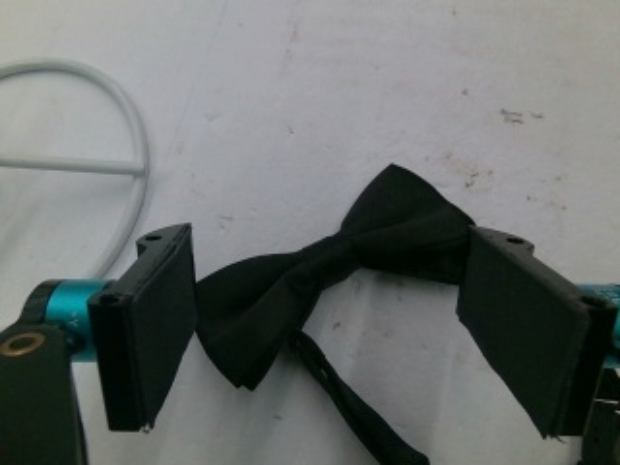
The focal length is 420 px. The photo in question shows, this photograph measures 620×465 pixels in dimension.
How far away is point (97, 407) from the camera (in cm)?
14.5

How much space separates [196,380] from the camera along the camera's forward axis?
5.88 inches

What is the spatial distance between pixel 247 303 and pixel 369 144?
0.268 ft

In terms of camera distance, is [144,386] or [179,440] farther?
[179,440]

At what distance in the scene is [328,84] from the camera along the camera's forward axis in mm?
185

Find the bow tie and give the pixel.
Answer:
[332,262]

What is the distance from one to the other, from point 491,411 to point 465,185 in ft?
0.265

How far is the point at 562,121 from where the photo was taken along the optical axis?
17.1 cm

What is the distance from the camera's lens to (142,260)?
0.274 ft

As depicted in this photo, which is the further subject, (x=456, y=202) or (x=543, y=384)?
(x=456, y=202)

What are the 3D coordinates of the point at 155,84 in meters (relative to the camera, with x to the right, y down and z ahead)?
(-0.073, -0.070, 0.194)

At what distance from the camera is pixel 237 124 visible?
18.2 centimetres

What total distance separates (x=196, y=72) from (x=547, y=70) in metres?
0.152

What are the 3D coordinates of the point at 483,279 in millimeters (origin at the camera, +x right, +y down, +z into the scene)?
(39, 11, 97)

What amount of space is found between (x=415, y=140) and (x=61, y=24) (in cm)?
19.1

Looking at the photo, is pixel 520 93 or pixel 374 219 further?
pixel 520 93

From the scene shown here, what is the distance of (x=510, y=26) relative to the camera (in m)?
0.187

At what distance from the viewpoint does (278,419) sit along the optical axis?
143 mm
